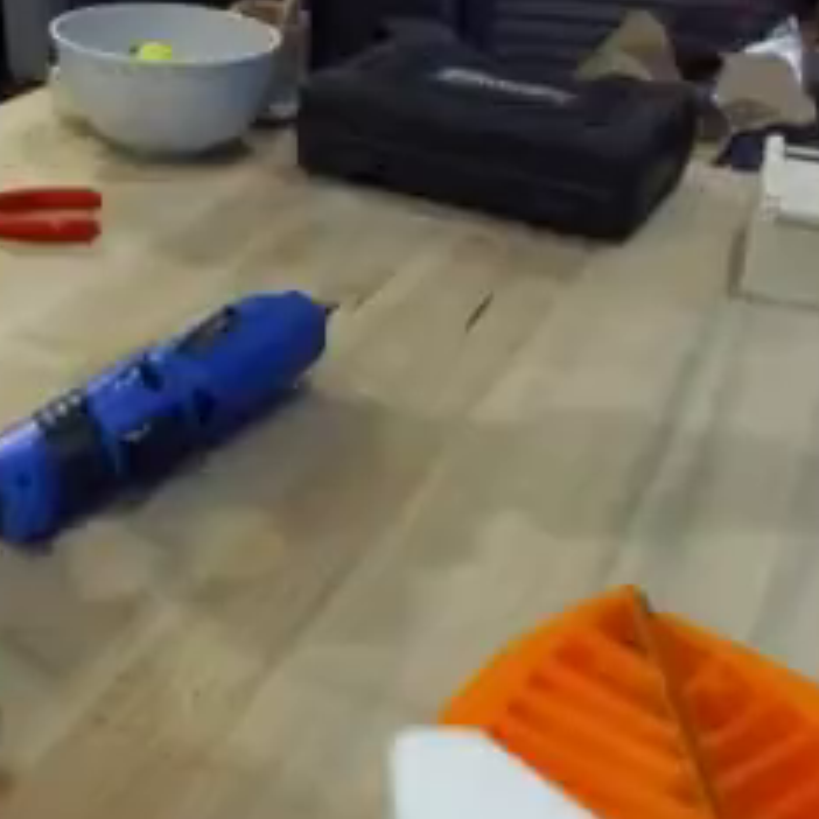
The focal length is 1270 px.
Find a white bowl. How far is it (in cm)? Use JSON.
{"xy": [180, 103], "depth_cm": 80.6}
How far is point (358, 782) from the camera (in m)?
0.40
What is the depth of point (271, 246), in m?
0.74
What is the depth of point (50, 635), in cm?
44.4
